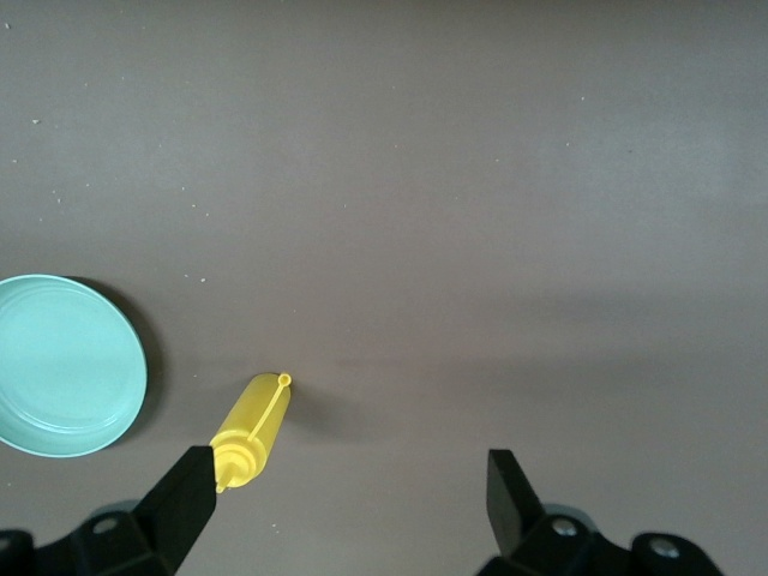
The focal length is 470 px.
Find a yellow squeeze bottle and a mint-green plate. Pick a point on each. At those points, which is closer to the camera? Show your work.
Yellow squeeze bottle: at (244, 441), depth ≈ 36.6 cm
Mint-green plate: at (73, 365), depth ≈ 49.8 cm
Depths: 36.6 < 49.8
Answer: yellow squeeze bottle
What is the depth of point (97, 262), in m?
0.48
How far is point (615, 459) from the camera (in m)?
0.53
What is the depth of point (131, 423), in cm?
48.7
